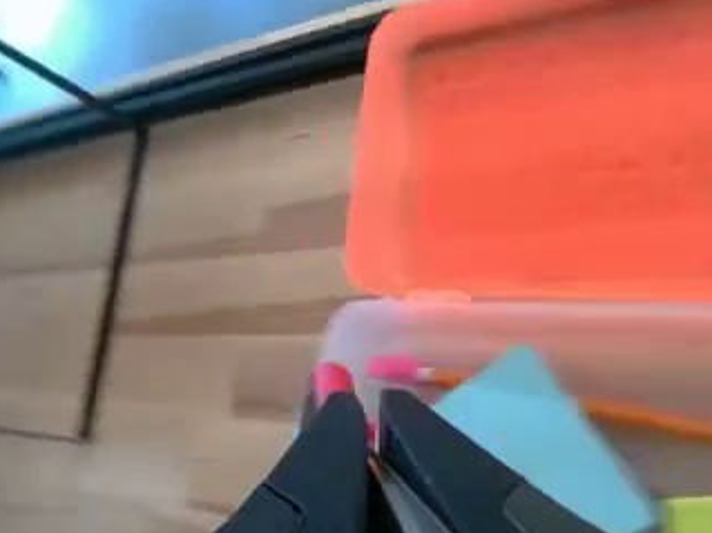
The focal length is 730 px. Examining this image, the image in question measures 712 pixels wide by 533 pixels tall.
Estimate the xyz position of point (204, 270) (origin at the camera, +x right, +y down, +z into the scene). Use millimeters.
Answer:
(-86, 3, 406)

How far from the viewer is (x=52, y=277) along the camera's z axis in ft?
1.556

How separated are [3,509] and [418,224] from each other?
0.312 metres

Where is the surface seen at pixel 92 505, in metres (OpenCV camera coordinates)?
(-0.148, 0.134, 0.391)

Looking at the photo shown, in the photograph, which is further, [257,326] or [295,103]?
[295,103]

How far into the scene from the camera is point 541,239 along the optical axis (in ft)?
1.019

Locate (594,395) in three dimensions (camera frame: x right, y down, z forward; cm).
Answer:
(9.1, 5.0, 28.0)

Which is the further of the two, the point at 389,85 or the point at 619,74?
the point at 389,85

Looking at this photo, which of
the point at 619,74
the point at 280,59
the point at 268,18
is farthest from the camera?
the point at 268,18

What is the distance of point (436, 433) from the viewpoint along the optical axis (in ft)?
0.293

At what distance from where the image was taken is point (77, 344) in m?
0.441

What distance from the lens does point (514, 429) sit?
0.266 m

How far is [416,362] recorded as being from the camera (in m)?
0.319

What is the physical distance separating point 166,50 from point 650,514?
0.399m

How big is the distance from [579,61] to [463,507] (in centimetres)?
29.5

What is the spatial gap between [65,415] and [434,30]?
303 millimetres

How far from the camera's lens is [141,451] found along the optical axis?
38.5 centimetres

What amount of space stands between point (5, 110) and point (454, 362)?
0.421 m

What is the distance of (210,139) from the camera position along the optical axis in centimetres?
43.8

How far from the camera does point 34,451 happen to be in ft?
1.408

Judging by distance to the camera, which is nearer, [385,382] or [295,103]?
[385,382]

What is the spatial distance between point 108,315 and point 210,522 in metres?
0.153

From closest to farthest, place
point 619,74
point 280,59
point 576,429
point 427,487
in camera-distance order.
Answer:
point 427,487, point 576,429, point 619,74, point 280,59
